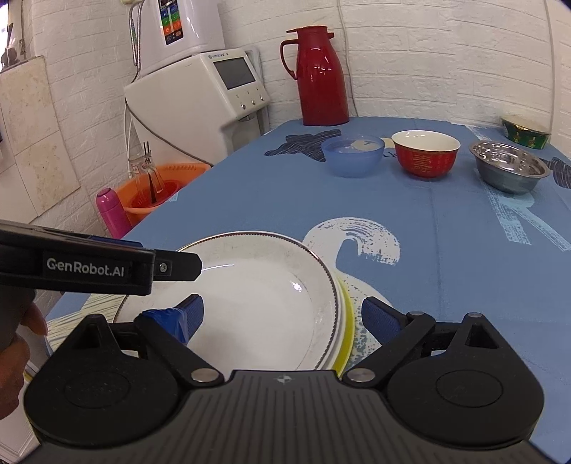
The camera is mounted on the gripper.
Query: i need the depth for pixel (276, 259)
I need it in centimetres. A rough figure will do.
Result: 23 centimetres
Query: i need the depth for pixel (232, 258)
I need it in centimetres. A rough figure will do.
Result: 24 centimetres
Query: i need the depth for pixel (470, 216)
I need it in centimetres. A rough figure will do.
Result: 27 centimetres
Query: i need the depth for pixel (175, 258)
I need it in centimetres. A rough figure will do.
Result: 14 centimetres
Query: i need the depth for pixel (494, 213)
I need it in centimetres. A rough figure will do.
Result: 26 centimetres
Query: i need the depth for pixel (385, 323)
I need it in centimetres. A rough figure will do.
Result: 10 centimetres
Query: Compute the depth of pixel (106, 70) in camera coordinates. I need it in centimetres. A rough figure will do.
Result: 70 centimetres
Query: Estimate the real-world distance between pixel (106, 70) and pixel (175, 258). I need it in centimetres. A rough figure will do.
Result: 104 centimetres
